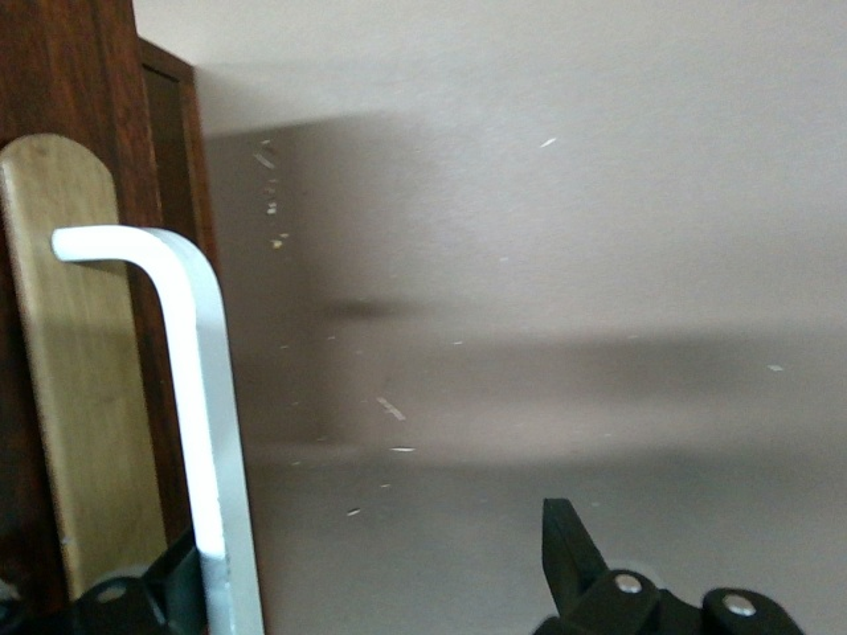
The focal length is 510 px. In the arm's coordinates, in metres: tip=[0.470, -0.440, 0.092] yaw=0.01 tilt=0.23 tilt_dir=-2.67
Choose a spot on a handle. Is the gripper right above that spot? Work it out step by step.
Handle: at (205, 423)
Where the gripper would land: (447, 409)
Gap right in the image ≈ -0.030 m
Gap up in the image ≈ 0.049 m (measured parallel to the ground, though from here the point appears below the landing spot)
Image right, in the arm's axes = (cos(yaw), sin(yaw)) = (cos(0.01), sin(0.01)) = (1.000, 0.010)
Image up, in the arm's axes = (-sin(yaw), cos(yaw)) = (-0.010, 1.000)
Move = gap right × image right + gap up × image up = -0.030 × (1.000, 0.010) + 0.049 × (-0.010, 1.000) = (-0.030, 0.049) m
New position = tip + move = (0.470, -0.440) + (-0.030, 0.049) = (0.440, -0.391) m
Distance to move = √((-0.030)² + 0.049²) = 0.057 m
Lined up (within 0.02 m)? 0.057 ≥ 0.02, so no
